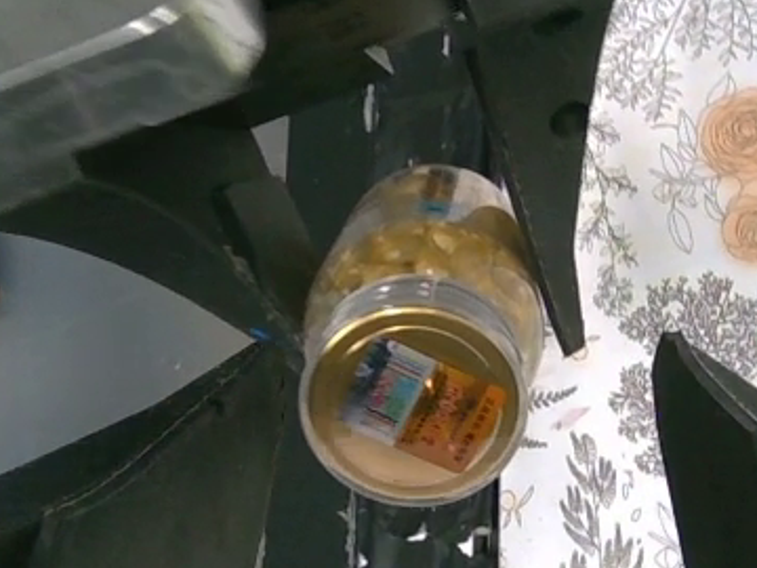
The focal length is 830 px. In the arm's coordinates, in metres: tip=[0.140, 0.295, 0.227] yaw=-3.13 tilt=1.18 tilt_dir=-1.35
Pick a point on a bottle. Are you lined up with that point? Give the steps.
Bottle: pixel (423, 316)
Going straight down, the gripper lands at: (470, 359)
Gap right in the picture ≈ -0.002 m
Gap up in the picture ≈ 0.006 m
Picture right, in the arm's axes = (cos(yaw), sin(yaw)) = (cos(-3.13), sin(-3.13)) = (-1.000, -0.012)
Picture up, in the arm's axes = (-sin(yaw), cos(yaw)) = (0.012, -1.000)
Move = gap right * picture right + gap up * picture up = -0.002 * (-1.000, -0.012) + 0.006 * (0.012, -1.000) = (0.002, -0.006) m
Target = tip + move = (0.140, 0.295) + (0.002, -0.006) = (0.142, 0.289) m
Length of the move = sqrt(0.002^2 + (-0.006)^2) = 0.006 m
Lined up (within 0.02 m)? 0.006 < 0.02, so yes
